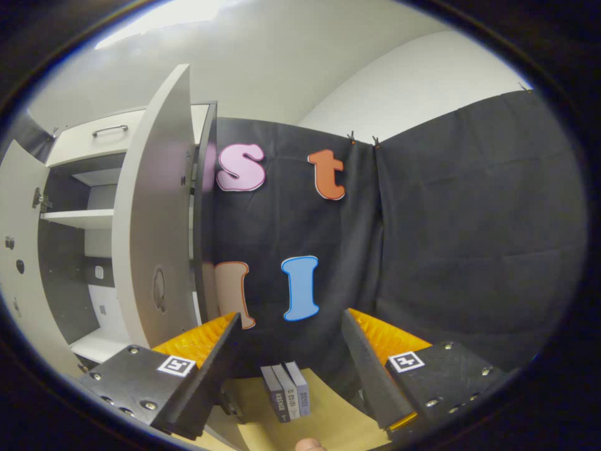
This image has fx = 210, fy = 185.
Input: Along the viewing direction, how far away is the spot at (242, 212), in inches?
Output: 26.7
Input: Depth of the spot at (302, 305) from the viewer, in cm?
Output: 71.1
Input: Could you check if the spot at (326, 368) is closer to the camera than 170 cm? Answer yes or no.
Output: Yes
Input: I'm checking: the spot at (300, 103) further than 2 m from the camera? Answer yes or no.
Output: No
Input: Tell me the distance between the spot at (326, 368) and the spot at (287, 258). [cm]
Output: 67.8
